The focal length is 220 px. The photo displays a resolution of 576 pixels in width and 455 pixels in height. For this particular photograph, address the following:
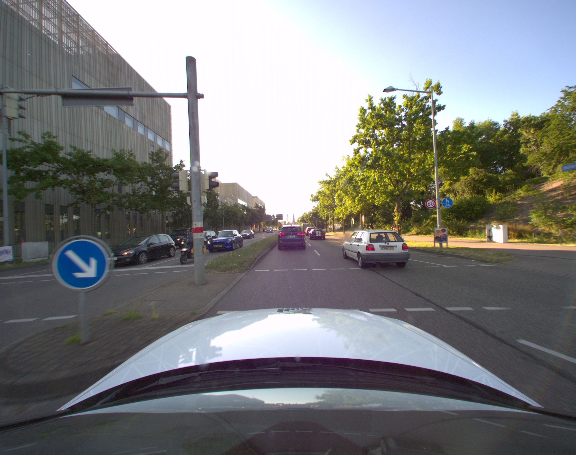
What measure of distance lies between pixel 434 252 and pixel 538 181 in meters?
18.3

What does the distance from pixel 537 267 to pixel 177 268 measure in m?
12.9

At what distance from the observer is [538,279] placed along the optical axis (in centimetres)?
581

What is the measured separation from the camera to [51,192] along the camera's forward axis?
21.4m

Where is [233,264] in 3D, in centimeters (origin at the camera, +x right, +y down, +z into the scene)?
(-214, 139, 793)

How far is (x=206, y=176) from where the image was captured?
5.91 meters

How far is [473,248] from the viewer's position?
11.7 metres

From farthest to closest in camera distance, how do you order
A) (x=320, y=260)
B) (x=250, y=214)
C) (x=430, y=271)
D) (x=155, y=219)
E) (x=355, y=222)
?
(x=250, y=214) → (x=355, y=222) → (x=155, y=219) → (x=320, y=260) → (x=430, y=271)

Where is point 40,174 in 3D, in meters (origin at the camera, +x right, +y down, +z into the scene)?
(-20.19, -4.13, 17.32)

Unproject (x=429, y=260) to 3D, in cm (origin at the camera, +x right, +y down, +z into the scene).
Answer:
(592, 144, 925)

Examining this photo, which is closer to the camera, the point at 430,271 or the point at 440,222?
the point at 430,271

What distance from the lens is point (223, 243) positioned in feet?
47.6

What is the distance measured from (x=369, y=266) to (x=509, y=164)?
3800 cm

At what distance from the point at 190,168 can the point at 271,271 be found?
13.5ft

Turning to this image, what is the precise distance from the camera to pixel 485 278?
6009 millimetres

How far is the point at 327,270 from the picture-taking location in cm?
748

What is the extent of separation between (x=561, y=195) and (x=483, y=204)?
470 cm

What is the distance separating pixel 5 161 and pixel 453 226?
3426 centimetres

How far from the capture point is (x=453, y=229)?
1983 centimetres

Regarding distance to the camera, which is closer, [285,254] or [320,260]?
[320,260]

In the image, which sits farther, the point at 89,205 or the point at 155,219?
the point at 155,219

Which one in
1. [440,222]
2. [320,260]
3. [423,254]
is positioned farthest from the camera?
[440,222]

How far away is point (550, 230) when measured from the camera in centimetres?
1432
